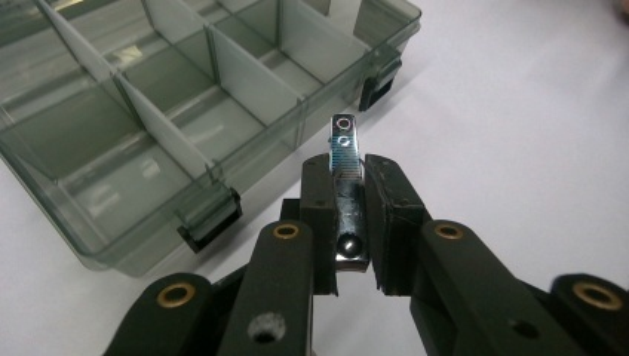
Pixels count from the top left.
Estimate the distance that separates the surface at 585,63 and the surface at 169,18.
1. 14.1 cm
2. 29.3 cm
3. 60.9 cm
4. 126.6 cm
2
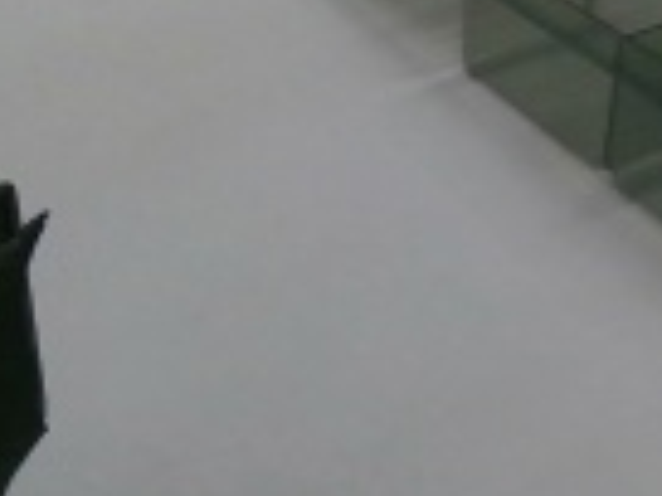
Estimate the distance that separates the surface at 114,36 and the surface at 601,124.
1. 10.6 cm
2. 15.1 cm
2
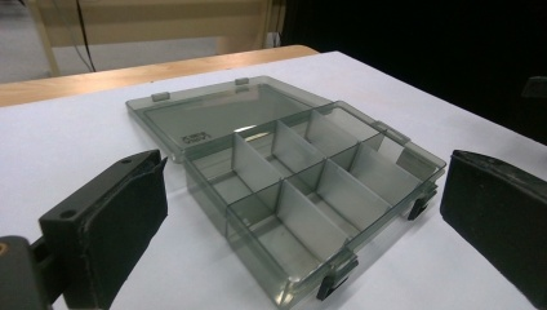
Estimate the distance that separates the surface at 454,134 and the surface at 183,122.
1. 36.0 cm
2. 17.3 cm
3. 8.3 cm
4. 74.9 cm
1
